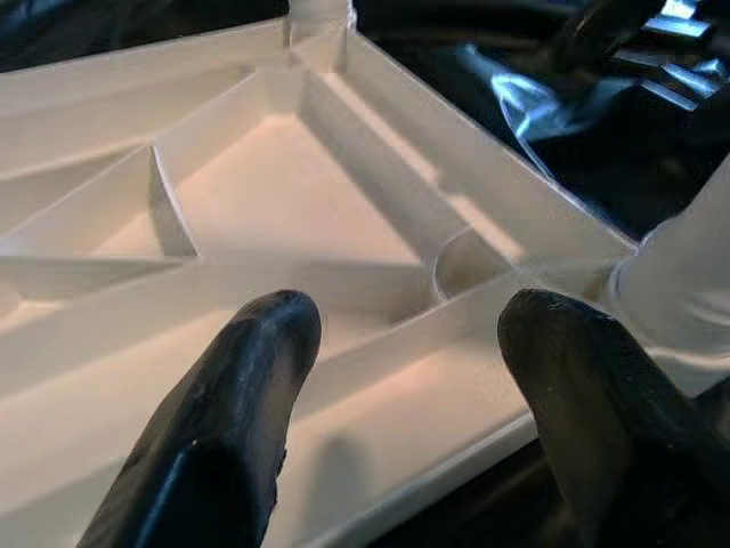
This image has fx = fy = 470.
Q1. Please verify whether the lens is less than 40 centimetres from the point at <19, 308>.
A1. Yes.

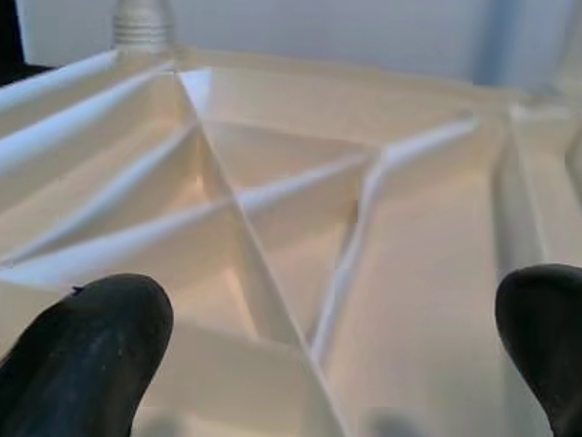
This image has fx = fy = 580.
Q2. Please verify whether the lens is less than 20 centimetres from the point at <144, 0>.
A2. No.

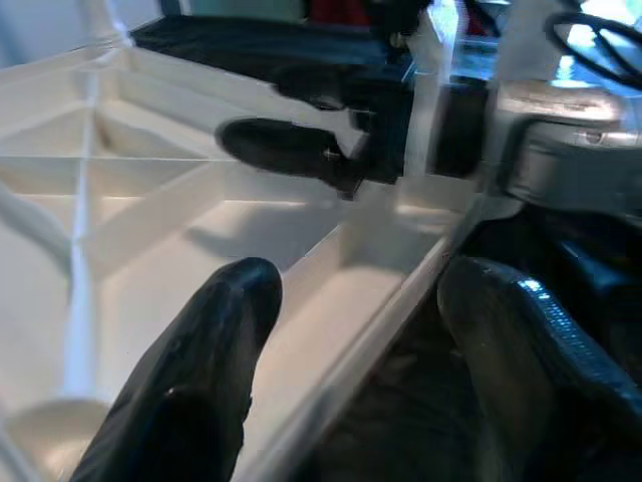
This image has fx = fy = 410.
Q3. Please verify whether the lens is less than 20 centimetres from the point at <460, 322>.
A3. Yes.

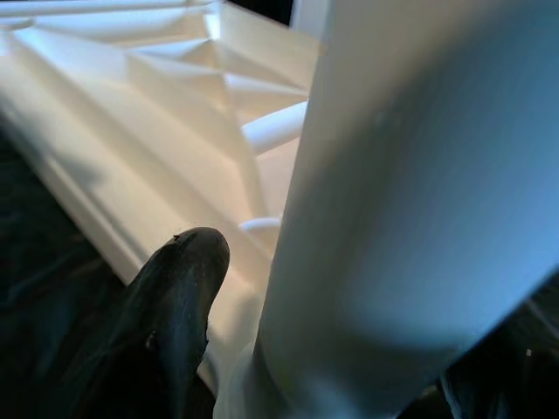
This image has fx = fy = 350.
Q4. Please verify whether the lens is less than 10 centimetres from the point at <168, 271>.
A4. Yes.

